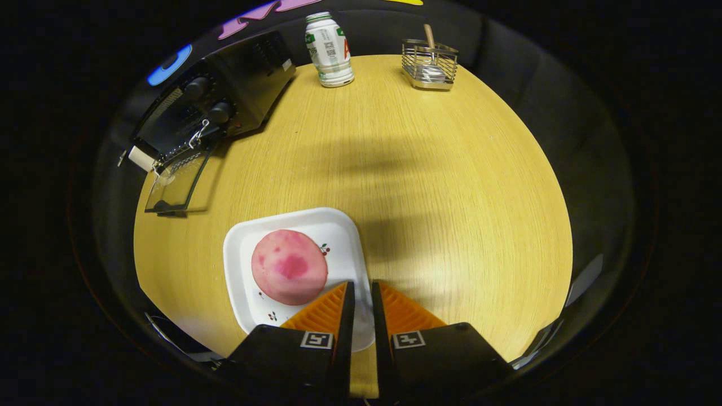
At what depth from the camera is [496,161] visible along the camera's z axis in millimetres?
181

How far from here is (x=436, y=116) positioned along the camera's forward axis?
0.692ft

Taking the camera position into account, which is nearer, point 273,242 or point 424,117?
point 273,242

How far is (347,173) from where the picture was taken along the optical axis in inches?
7.55

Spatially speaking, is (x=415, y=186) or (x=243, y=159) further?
(x=243, y=159)

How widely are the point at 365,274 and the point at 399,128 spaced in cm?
19.4

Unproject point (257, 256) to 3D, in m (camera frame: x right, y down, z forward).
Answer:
(-0.116, 0.057, 0.170)

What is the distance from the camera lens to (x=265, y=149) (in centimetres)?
21.8

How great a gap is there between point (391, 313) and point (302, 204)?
0.472 feet

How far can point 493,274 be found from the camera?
14.3 cm

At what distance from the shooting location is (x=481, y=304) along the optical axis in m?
0.135

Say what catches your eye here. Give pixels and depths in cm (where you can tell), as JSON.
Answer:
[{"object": "black toaster oven", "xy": [225, 90]}, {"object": "white square plate", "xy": [338, 228], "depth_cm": 17.2}, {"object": "wire basket", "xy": [430, 64]}, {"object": "pink round bun", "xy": [289, 266], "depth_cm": 16.3}, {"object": "green label", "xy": [329, 51]}]

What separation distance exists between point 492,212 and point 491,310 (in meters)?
0.123

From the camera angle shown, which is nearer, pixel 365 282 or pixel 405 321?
pixel 405 321

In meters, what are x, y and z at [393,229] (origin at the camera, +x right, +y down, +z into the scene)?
(0.026, 0.020, 0.169)

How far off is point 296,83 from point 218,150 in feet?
0.730

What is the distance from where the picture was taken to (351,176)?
19.0cm

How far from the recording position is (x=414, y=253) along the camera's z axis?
0.524 feet
